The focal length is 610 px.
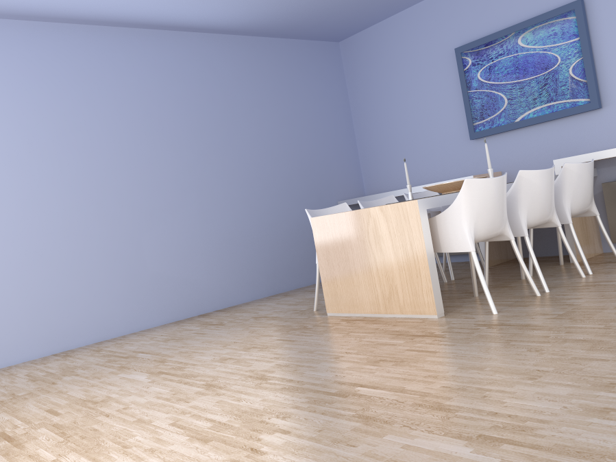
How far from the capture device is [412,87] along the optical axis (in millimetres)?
6433

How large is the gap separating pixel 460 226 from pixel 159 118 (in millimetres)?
3175

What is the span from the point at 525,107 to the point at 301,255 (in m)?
2.65

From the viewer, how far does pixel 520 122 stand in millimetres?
5491

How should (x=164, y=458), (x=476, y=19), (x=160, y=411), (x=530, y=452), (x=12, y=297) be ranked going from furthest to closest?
1. (x=476, y=19)
2. (x=12, y=297)
3. (x=160, y=411)
4. (x=164, y=458)
5. (x=530, y=452)

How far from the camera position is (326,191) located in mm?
6807

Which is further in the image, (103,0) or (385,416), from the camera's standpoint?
(103,0)

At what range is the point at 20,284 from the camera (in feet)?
15.4

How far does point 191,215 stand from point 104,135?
3.49 ft

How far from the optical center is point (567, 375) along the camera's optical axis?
2.23m

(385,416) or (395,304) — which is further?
(395,304)

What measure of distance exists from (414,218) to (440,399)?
1.62m

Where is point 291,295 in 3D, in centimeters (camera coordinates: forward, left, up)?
(596, 16, -63)

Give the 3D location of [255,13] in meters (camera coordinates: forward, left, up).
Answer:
(5.68, 0.49, 2.05)

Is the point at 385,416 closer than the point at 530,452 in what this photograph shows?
No

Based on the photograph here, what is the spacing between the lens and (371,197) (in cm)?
649

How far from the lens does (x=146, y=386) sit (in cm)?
318

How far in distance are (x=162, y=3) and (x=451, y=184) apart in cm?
282

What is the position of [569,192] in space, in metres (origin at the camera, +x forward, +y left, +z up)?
(4.34, -1.86, 0.28)

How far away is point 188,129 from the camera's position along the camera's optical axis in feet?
18.9

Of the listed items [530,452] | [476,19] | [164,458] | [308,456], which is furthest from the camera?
[476,19]

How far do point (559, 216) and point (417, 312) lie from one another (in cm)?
142

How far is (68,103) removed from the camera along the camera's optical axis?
16.6 feet
